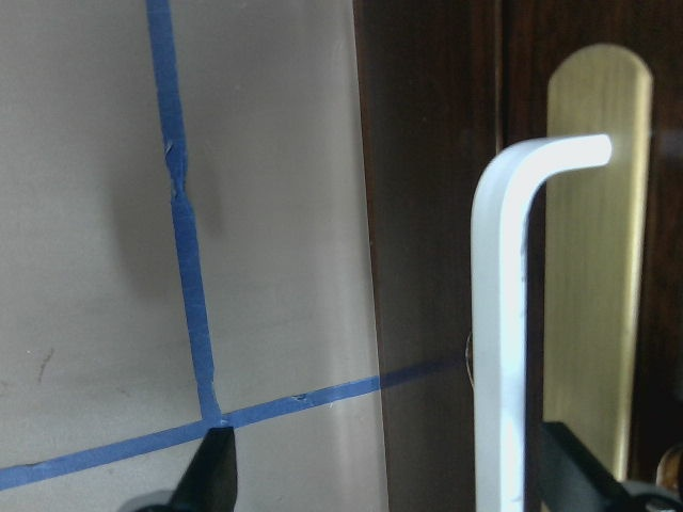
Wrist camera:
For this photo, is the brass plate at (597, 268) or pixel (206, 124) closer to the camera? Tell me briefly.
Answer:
It's the brass plate at (597, 268).
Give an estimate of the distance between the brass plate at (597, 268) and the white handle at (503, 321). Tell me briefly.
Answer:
~2.9 cm
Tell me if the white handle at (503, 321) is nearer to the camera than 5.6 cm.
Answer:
No
